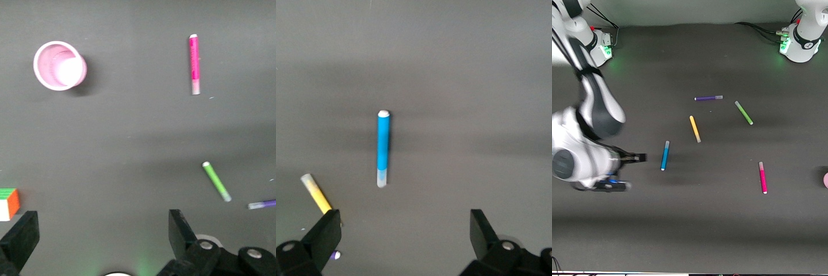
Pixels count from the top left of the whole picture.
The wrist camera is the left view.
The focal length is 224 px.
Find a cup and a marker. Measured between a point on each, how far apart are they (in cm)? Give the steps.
Cup: pixel (60, 65), depth ≈ 51.1 cm
Marker: pixel (194, 64), depth ≈ 51.1 cm
Offset in the image plane ≈ 31.0 cm
Depth offset = 51.1 - 51.1 = 0.0 cm
Total distance = √(offset in the image plane² + depth offset²) = √(31.0² + 0.0²) = 31.0 cm
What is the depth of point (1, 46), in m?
0.503
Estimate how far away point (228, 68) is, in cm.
52.3
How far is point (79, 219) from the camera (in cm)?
61.8
